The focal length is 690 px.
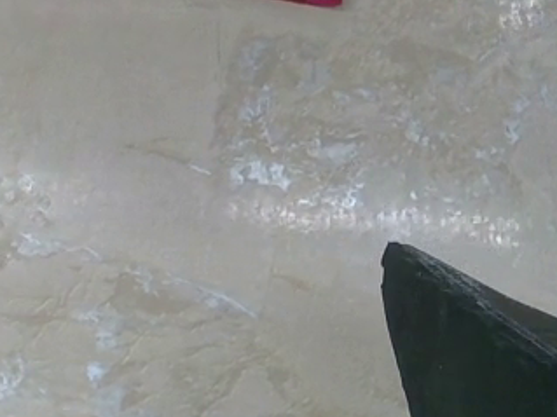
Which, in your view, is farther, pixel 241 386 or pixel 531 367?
pixel 241 386

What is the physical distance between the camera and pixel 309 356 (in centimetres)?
32.8

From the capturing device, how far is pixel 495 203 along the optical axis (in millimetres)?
330

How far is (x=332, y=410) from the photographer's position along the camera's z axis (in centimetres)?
32.6

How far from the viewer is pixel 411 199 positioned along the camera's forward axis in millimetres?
332

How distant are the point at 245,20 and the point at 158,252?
0.12 m

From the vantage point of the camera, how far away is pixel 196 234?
335 mm

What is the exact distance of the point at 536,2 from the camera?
33.7cm

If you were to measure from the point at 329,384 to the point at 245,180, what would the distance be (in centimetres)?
10.3

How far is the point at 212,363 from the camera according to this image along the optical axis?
12.98 inches

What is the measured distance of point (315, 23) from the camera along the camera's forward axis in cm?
34.1

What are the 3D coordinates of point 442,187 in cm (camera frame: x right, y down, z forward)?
(7.5, -1.0, 33.2)

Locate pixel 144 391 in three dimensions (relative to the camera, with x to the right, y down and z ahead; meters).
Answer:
(-0.065, 0.088, 0.330)

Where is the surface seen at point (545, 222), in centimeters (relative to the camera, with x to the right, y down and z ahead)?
(12.0, 0.6, 32.9)

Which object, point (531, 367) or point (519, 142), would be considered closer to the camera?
point (531, 367)

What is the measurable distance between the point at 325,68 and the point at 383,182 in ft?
0.20

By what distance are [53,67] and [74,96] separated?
2.0 centimetres

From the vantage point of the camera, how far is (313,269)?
33.1 centimetres

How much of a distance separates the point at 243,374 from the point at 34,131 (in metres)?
0.16

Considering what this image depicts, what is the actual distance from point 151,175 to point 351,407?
0.14 m
